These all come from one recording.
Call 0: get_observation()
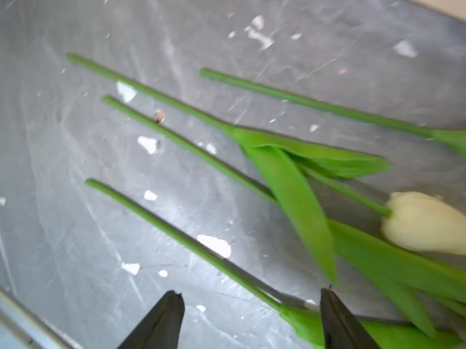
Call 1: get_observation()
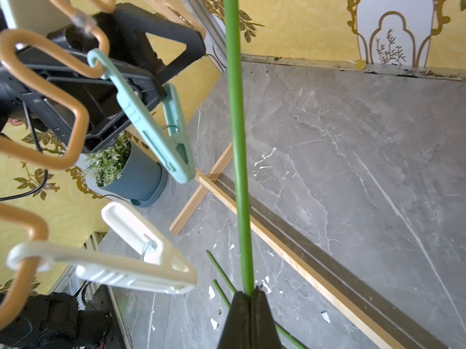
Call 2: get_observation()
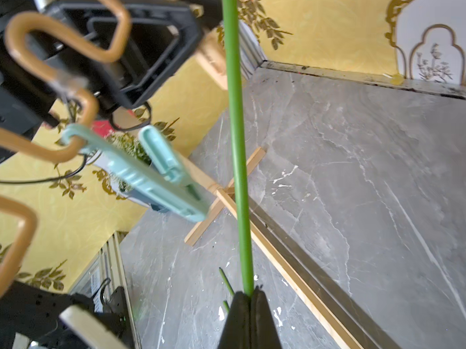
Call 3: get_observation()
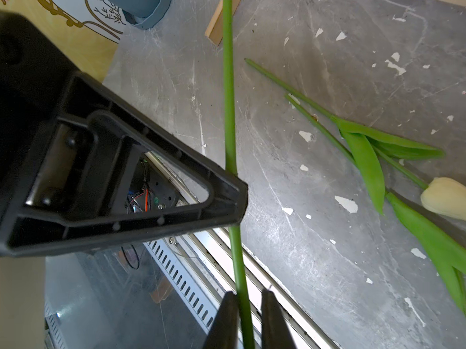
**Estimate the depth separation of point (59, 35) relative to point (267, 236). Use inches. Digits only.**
8.3

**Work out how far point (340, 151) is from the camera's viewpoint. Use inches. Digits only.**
10.1

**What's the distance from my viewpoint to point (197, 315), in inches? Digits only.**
13.4

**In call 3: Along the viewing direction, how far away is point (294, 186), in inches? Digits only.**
11.1

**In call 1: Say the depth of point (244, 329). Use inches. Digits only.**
2.9

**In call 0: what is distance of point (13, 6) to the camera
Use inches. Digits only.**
8.8

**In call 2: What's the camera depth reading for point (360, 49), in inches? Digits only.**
17.8

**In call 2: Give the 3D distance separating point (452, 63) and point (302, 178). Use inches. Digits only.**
11.6

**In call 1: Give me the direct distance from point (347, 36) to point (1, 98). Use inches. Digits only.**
21.7

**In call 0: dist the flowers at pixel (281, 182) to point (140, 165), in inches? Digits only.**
4.5

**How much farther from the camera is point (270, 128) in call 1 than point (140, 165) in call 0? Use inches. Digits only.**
13.7

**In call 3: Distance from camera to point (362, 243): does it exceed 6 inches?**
yes

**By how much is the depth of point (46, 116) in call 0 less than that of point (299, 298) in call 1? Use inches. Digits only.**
5.1

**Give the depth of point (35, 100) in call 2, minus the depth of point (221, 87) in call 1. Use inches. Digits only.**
-21.5

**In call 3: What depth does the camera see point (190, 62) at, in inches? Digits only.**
15.6

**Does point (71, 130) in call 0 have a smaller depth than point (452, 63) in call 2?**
yes

